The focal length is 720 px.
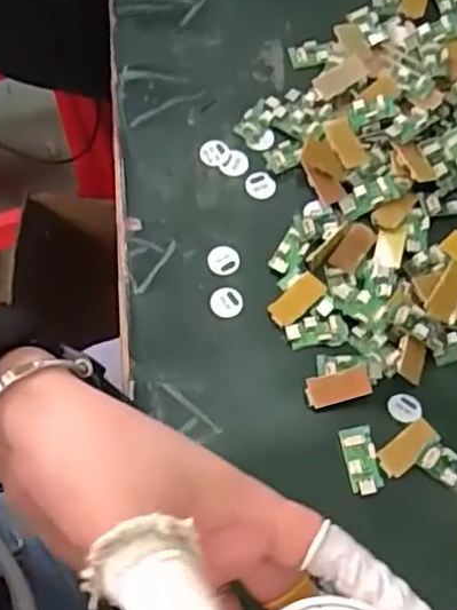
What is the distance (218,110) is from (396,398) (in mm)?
201

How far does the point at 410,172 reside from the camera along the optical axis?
41.3 centimetres

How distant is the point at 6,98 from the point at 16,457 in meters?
1.294

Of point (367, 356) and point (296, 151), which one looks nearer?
point (367, 356)

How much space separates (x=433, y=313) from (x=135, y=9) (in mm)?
266

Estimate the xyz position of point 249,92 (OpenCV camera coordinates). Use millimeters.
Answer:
(12, -125, 449)

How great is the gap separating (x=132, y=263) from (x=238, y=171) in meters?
0.085

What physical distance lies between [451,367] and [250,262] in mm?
121

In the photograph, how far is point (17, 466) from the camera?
9.80 inches

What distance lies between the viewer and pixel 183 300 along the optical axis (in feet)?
1.258

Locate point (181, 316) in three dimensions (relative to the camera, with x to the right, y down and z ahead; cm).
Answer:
(-2.5, 0.7, 37.9)

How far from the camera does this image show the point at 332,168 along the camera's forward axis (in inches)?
16.52

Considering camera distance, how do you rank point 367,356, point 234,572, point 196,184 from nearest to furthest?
1. point 234,572
2. point 367,356
3. point 196,184

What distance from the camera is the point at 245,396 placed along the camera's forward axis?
36.5cm

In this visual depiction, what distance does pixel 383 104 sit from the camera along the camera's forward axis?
430 millimetres

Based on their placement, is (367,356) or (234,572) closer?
(234,572)

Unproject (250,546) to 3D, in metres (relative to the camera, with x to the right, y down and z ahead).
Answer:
(0.008, 0.086, 0.248)

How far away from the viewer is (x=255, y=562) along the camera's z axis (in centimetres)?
25.6

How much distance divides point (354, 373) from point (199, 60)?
0.220 m

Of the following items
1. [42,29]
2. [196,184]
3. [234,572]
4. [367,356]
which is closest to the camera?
[234,572]

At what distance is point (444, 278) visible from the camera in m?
0.391

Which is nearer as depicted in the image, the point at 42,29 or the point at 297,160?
the point at 297,160

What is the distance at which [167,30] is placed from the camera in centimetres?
46.7
